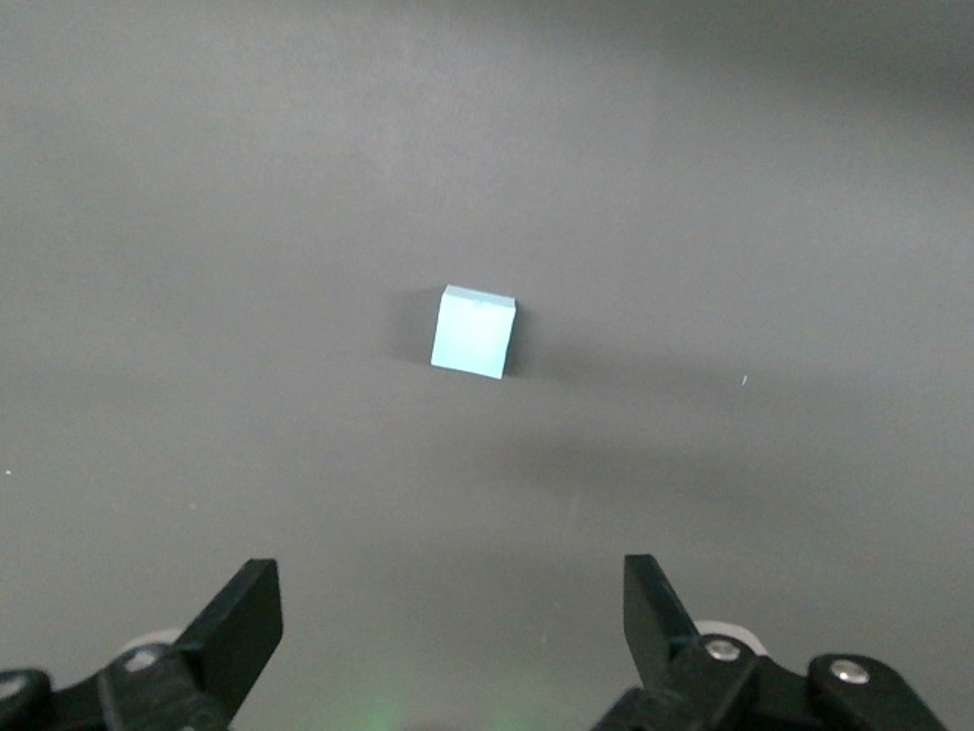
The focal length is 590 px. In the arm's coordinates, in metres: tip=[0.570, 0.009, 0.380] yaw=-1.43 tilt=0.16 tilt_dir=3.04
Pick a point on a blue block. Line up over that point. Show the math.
Blue block: pixel (475, 323)
Spot straight below the gripper: (493, 354)
Error right in the image ≈ -0.014 m
Error up in the image ≈ 0.025 m
Image right, in the arm's axes = (cos(yaw), sin(yaw)) = (cos(-1.43), sin(-1.43)) = (0.140, -0.990)
Image up, in the arm's axes = (-sin(yaw), cos(yaw)) = (0.990, 0.140)
Move = error right * image right + error up * image up = -0.014 * (0.140, -0.990) + 0.025 * (0.990, 0.140) = (0.023, 0.017) m
Target = tip + move = (0.570, 0.009) + (0.023, 0.017) = (0.593, 0.026) m
Distance to move = sqrt(0.023^2 + 0.017^2) = 0.029 m
Lined up before moving (within 0.02 m)? 0.029 >= 0.02, so no
